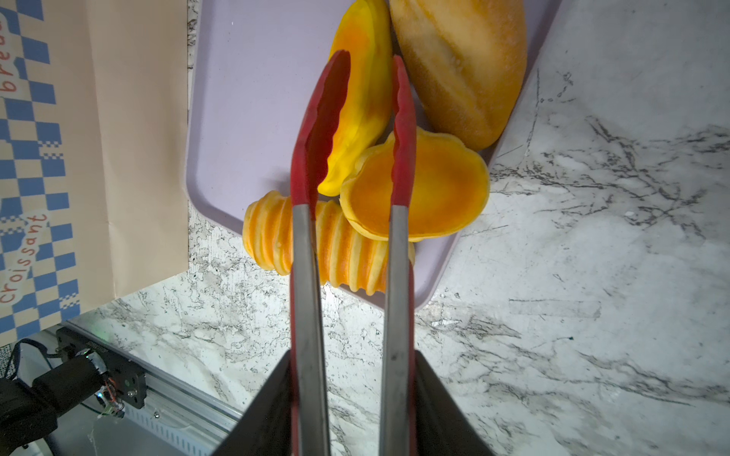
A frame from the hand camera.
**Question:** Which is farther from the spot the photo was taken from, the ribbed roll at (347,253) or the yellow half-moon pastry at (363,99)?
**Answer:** The ribbed roll

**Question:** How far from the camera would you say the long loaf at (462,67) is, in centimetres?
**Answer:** Approx. 14.3 cm

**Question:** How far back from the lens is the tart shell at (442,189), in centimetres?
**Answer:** Approx. 15.5 cm

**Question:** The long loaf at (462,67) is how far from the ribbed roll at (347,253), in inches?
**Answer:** Approx. 5.2 in

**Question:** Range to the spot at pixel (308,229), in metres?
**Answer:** Approx. 0.088 m

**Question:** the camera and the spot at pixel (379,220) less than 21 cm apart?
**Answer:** Yep

